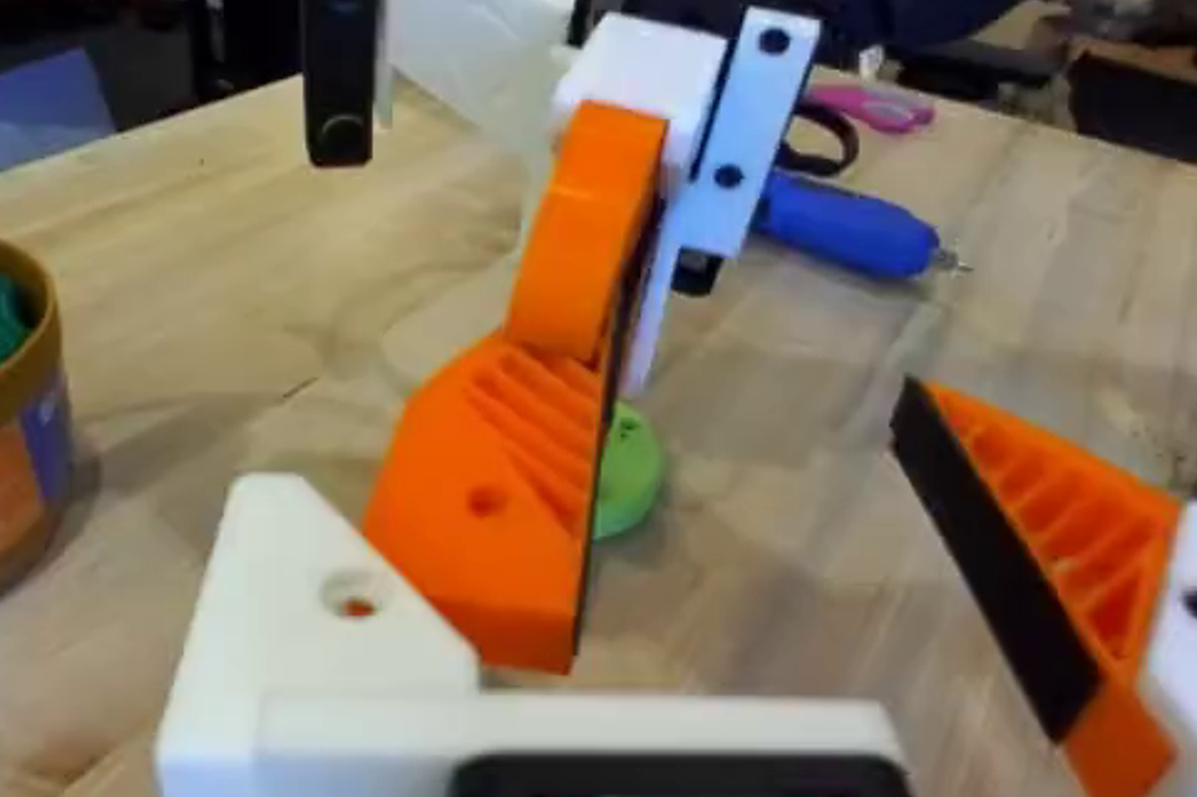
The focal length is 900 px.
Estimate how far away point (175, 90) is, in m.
2.938
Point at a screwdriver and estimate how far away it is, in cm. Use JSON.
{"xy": [843, 227], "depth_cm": 57.1}
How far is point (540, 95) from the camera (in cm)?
29.2
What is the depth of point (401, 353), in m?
0.483
